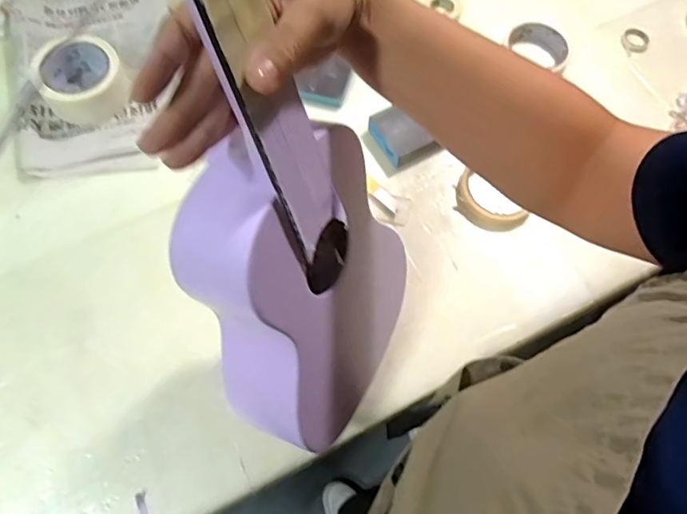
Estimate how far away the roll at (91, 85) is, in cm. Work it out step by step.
Edges: (30, 71), (131, 72)
True size ≈ 12.6 cm
Size in pixels = √((131 - 30)² + (72 - 71)²) = 101 px
Focal length ≈ 500 px
Depth = focal length · true size / size in pixels = 500 · 12.6 / 101 = 62.4 cm
